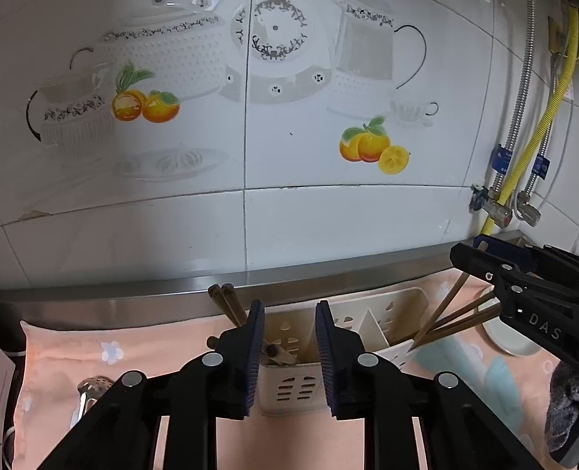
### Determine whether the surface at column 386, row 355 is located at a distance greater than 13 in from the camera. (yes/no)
No.

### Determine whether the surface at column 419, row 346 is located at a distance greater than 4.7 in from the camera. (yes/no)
Yes.

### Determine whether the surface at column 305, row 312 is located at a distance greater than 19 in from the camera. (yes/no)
No.

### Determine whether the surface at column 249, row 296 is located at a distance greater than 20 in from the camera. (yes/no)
No.

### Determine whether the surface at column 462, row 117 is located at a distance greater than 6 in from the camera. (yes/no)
Yes.

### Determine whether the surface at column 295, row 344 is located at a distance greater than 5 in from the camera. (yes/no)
Yes.

